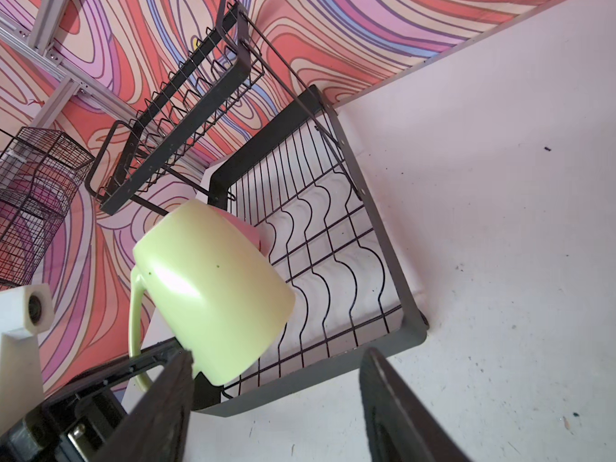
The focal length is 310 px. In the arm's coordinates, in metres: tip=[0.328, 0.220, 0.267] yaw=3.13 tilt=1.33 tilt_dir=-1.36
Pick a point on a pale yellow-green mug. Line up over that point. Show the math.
Pale yellow-green mug: pixel (222, 298)
Spot straight below the gripper: (495, 448)
Error right in the image ≈ -0.078 m
Error up in the image ≈ 0.062 m
Image right, in the arm's axes = (cos(yaw), sin(yaw)) = (cos(3.13), sin(3.13)) = (-1.000, 0.012)
Image up, in the arm's axes = (-sin(yaw), cos(yaw)) = (-0.012, -1.000)
Move = error right × image right + error up × image up = -0.078 × (-1.000, 0.012) + 0.062 × (-0.012, -1.000) = (0.077, -0.063) m
New position = tip + move = (0.328, 0.220) + (0.077, -0.063) = (0.405, 0.157) m
Length of the move = √(0.077² + (-0.063)²) = 0.099 m
Lined up already (within 0.02 m)? 0.099 ≥ 0.02, so no
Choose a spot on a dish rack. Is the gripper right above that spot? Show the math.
Dish rack: pixel (289, 184)
Spot straight below the gripper: (495, 448)
Error right in the image ≈ -0.151 m
Error up in the image ≈ 0.345 m
Image right, in the arm's axes = (cos(yaw), sin(yaw)) = (cos(3.13), sin(3.13)) = (-1.000, 0.012)
Image up, in the arm's axes = (-sin(yaw), cos(yaw)) = (-0.012, -1.000)
Move = error right × image right + error up × image up = -0.151 × (-1.000, 0.012) + 0.345 × (-0.012, -1.000) = (0.147, -0.347) m
New position = tip + move = (0.328, 0.220) + (0.147, -0.347) = (0.475, -0.127) m
Length of the move = √(0.147² + (-0.347)²) = 0.377 m
Lined up (within 0.02 m)? 0.377 ≥ 0.02, so no
